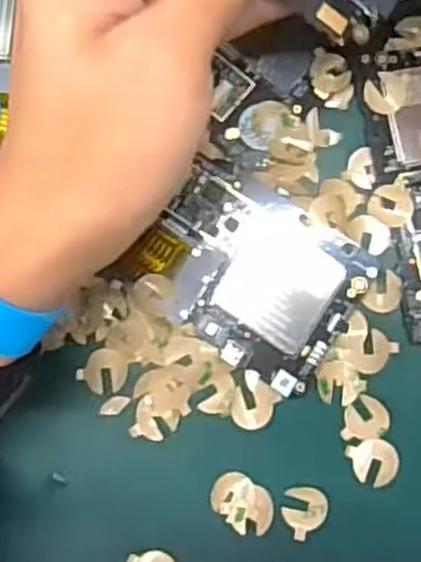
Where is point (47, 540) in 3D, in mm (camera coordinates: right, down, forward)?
(-64, 100, 325)

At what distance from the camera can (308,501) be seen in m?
0.312

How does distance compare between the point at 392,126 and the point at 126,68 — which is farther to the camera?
the point at 392,126

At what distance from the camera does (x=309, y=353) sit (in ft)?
1.010

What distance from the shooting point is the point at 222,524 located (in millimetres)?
315

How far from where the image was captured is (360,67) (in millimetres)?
309

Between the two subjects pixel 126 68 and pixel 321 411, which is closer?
pixel 126 68

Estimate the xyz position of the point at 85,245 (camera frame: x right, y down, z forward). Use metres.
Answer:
(-0.037, -0.011, 0.225)

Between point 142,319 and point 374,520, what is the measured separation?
12.0 centimetres

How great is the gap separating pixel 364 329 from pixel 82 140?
6.02 inches

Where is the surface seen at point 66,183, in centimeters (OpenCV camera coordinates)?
(-4.1, -2.8, 21.4)

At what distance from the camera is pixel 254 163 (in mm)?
312

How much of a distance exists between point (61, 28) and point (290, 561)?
0.222 meters

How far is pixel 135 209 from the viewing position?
222 millimetres

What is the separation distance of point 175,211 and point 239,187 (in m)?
0.029

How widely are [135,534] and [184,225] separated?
0.400ft

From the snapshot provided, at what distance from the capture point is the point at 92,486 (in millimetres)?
321

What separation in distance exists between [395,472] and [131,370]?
0.368 feet

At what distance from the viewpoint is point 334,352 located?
30.9 cm

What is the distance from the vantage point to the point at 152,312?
31.4cm

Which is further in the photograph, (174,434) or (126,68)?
(174,434)
